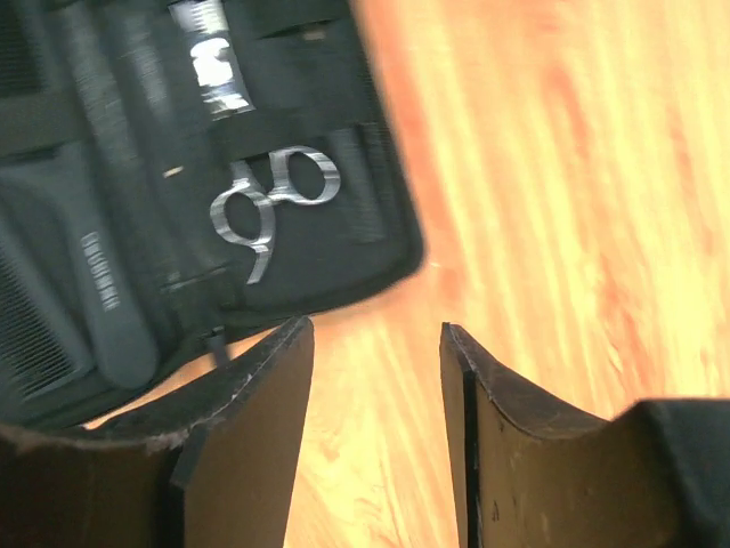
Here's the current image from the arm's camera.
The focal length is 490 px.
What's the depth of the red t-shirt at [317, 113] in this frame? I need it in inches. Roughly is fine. Red t-shirt not visible.
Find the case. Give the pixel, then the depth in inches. [361, 264], 9 inches
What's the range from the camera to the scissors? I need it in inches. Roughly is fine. About 9 inches.
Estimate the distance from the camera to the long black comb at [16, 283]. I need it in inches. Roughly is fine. About 7 inches.
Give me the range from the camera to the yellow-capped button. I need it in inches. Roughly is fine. Not in view.
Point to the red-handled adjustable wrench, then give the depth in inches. No red-handled adjustable wrench visible.
